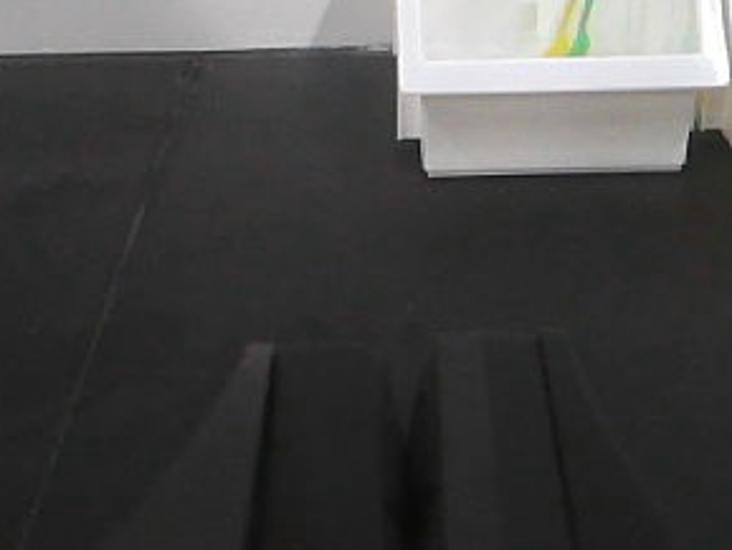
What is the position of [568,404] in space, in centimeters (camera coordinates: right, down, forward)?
(1.6, 1.0, 10.2)

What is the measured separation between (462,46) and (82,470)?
402 millimetres

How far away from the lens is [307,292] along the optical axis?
52.9 cm

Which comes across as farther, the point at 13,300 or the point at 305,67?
the point at 305,67

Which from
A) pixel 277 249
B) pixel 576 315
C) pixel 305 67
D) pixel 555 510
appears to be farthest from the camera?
pixel 305 67

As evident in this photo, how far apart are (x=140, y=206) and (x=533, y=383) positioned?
518mm

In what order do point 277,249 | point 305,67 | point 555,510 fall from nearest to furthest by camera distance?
point 555,510 → point 277,249 → point 305,67

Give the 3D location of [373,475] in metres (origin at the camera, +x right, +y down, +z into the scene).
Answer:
(0.001, 0.015, 0.096)

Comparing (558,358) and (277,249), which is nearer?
(558,358)

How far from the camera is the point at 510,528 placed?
88mm

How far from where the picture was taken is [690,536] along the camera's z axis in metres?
0.392

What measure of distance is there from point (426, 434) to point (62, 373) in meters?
0.402

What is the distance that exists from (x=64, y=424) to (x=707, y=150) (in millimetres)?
356

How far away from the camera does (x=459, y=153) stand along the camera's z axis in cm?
61.2

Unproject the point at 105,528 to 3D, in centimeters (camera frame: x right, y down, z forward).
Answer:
(-8.1, 7.8, 40.7)

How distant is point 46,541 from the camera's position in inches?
15.87

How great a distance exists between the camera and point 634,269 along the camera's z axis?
0.537 m

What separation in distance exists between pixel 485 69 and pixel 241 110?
7.22 inches

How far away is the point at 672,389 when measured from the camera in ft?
1.509

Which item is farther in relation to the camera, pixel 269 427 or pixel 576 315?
pixel 576 315

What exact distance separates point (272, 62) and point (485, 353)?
0.691 meters

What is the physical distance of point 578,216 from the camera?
1.898 ft

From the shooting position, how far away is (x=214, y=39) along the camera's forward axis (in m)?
0.803
